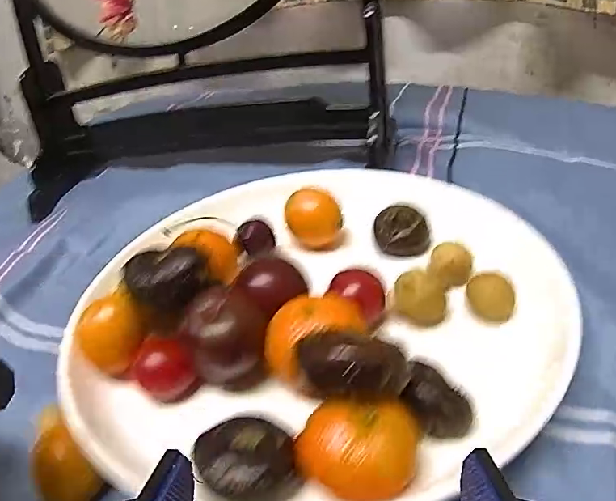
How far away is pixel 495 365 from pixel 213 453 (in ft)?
0.43

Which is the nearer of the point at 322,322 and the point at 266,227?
the point at 322,322

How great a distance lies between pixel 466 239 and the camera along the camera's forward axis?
0.939 feet

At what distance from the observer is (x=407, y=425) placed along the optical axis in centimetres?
16.0

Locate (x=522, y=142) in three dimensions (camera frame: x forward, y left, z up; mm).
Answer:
(440, -203, 109)

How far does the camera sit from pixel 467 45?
962 millimetres

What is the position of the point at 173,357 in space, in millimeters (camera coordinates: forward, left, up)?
(215, 61, -47)

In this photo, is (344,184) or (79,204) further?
(79,204)

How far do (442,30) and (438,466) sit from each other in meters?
0.99

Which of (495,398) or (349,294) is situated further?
(349,294)

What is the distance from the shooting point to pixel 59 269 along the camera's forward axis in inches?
13.85

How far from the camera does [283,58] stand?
0.40m

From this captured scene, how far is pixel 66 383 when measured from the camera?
0.661 feet

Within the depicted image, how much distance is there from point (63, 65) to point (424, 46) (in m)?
0.97

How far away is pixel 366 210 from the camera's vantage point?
1.070 ft

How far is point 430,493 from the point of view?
137mm

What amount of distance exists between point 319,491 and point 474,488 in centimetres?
7.8

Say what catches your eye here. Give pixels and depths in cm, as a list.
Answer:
- white plate [521, 298]: 23.6 cm
- large orange [359, 449]: 15.3 cm
